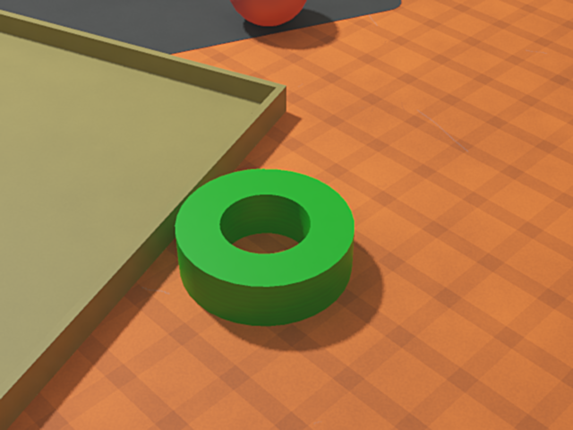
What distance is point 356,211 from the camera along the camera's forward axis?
34.0 centimetres

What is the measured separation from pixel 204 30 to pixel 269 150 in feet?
0.357

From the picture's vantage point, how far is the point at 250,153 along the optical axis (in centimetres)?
36.9

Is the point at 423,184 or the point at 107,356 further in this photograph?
the point at 423,184

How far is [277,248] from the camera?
324 millimetres

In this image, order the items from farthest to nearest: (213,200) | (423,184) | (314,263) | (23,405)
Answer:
(423,184), (213,200), (314,263), (23,405)

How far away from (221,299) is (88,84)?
0.524ft

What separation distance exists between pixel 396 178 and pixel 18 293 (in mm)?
154

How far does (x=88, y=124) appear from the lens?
0.379m

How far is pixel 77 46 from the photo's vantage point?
1.390 ft

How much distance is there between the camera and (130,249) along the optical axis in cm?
30.3

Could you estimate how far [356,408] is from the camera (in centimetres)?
26.9

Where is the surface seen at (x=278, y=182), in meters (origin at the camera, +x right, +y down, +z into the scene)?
(-0.003, -0.012, 0.323)

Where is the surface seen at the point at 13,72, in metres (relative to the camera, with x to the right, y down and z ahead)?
(-0.129, -0.067, 0.412)

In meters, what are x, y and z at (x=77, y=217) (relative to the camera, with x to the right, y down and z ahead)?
(-0.080, 0.001, 0.332)

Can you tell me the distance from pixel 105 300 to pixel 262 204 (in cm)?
6.8

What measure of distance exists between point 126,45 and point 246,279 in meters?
0.174

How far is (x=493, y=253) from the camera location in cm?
32.3

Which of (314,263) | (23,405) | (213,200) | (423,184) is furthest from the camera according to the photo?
(423,184)

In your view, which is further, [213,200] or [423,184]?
[423,184]

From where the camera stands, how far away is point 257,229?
329 mm

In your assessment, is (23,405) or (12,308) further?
(12,308)

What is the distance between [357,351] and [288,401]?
0.100 feet
